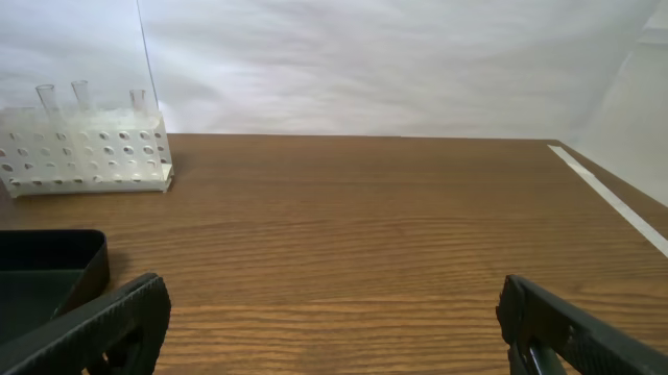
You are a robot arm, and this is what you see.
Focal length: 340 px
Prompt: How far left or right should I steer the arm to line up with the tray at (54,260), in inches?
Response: left by 10.5 inches

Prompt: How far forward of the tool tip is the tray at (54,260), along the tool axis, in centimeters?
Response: 13.8 centimeters

